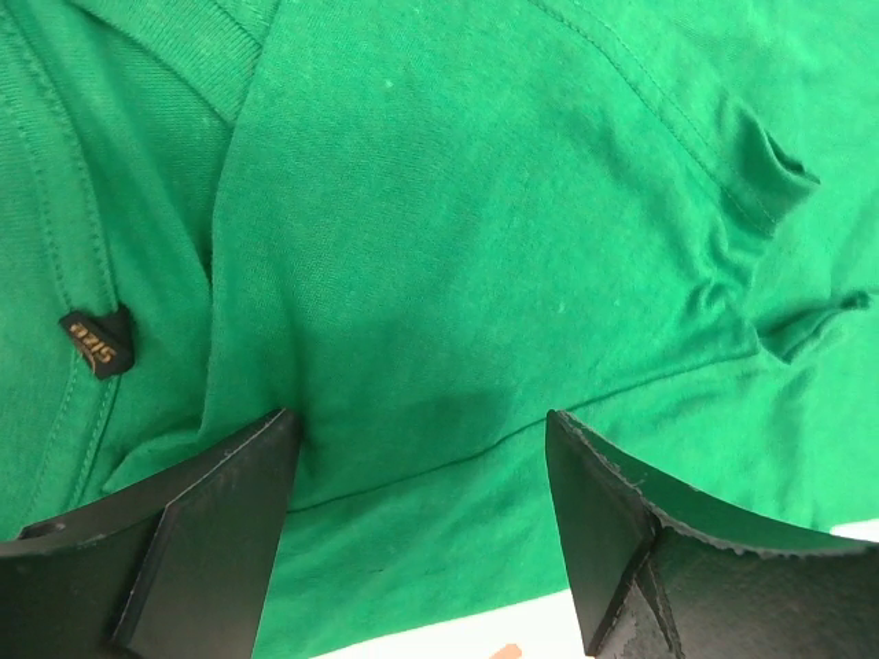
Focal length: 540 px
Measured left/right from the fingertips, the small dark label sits 0.068 m left.
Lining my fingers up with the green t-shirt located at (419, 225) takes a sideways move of 0.001 m right.
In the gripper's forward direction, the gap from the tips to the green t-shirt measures 0.032 m.
